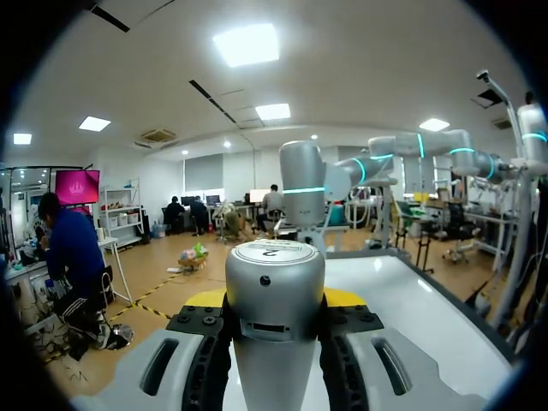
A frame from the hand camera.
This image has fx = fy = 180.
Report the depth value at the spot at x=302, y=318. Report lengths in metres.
The spot at x=302, y=318 sits about 0.073 metres away.
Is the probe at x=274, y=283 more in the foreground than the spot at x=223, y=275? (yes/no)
Yes.
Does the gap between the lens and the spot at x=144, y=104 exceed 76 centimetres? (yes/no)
Yes.
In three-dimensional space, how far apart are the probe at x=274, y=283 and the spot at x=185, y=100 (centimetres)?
About 312.4 centimetres, straight-line.
